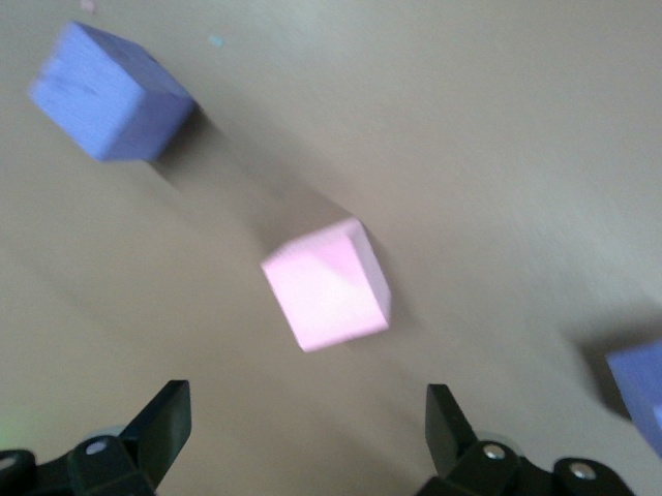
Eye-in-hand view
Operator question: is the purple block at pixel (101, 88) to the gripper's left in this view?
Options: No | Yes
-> Yes
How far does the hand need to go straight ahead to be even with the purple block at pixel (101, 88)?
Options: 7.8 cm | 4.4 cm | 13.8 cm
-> 7.8 cm
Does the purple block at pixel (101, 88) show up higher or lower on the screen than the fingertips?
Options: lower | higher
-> higher
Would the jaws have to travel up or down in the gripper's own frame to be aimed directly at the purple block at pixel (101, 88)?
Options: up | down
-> up
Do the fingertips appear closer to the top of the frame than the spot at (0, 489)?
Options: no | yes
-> yes
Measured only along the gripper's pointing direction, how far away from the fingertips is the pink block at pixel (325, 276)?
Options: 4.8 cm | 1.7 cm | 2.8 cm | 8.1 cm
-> 8.1 cm
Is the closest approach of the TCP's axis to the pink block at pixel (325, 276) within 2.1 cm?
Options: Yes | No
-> No
